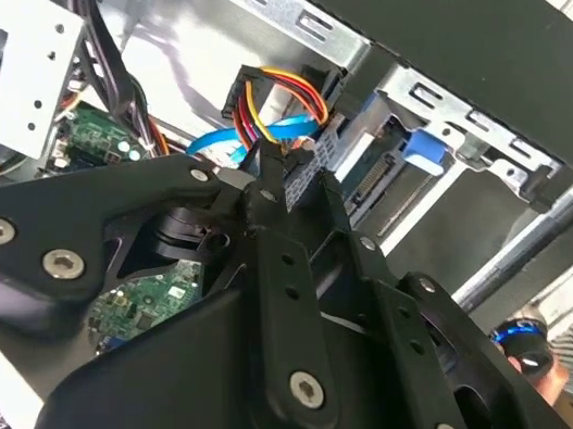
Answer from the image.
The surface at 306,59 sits 29.6 cm from the camera.
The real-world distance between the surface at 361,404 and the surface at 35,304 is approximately 5.5 cm.
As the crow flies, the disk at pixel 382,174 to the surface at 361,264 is 8.4 cm.
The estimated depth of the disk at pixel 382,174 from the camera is 18.9 cm.
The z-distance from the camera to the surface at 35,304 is 6.1 cm.
